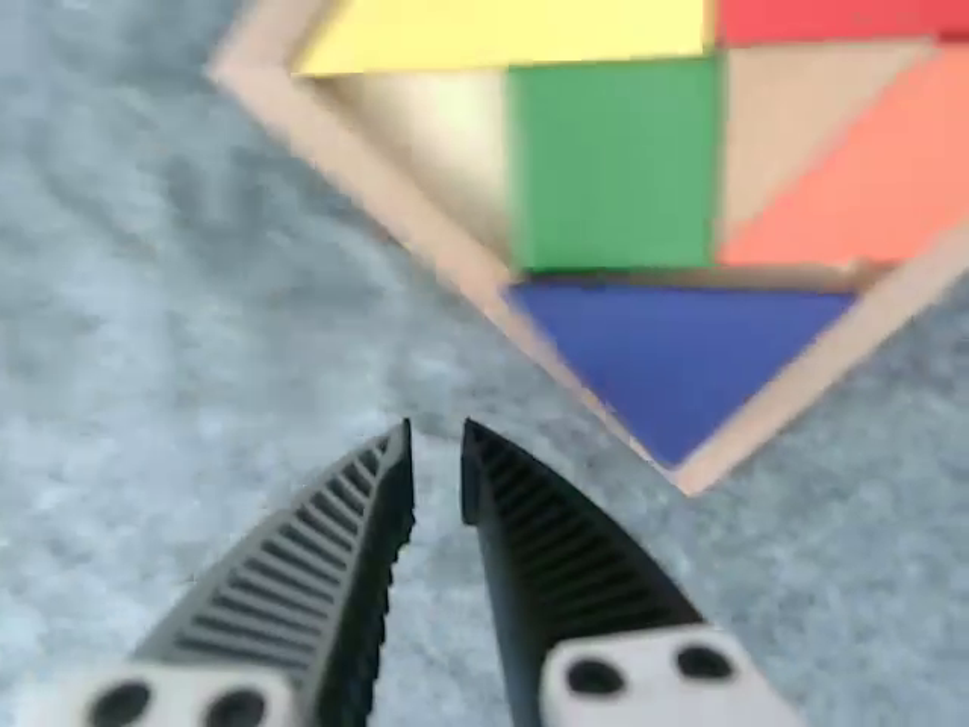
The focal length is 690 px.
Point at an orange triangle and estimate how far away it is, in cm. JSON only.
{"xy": [850, 197], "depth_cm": 11.6}
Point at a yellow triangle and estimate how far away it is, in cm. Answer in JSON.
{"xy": [501, 29], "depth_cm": 10.7}
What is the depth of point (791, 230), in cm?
11.9
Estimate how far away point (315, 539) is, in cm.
9.5
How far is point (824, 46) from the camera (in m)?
0.108
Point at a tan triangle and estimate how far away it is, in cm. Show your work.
Position in the image: (803, 123)
Opposite edges: (740, 49), (832, 149)
Span in pixels = √((832 - 740)² + (149 - 49)²) = 136 px
Actual span ≈ 2.3 cm
Depth = focal length × actual span / span in pixels = 690 × 2.3 / 136 = 11.7 cm
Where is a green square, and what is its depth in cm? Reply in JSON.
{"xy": [613, 159], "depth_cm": 11.4}
